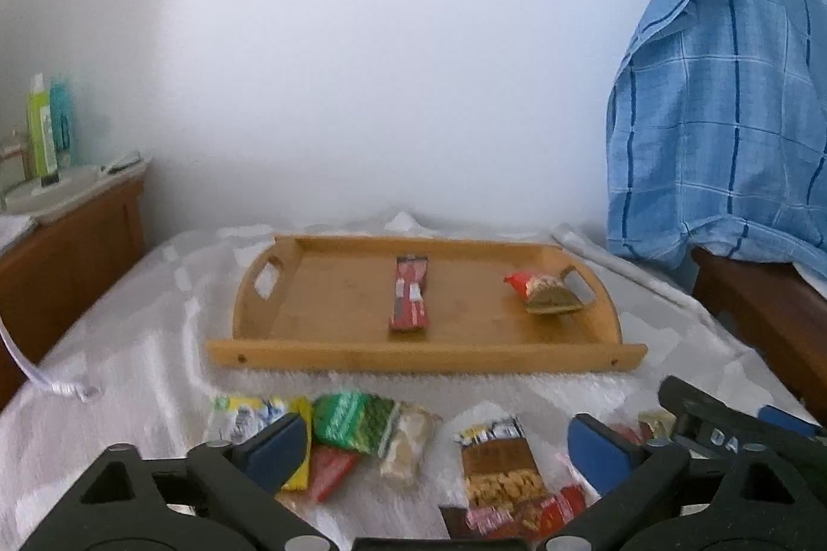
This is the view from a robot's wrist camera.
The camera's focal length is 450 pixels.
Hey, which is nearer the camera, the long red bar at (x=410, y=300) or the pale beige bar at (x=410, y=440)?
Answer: pale beige bar
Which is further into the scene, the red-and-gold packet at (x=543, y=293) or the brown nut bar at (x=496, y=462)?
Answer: red-and-gold packet
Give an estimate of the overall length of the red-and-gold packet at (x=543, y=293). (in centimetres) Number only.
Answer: 7.2
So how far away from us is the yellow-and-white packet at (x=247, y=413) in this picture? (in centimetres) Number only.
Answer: 27.8
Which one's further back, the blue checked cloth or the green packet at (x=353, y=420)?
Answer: blue checked cloth
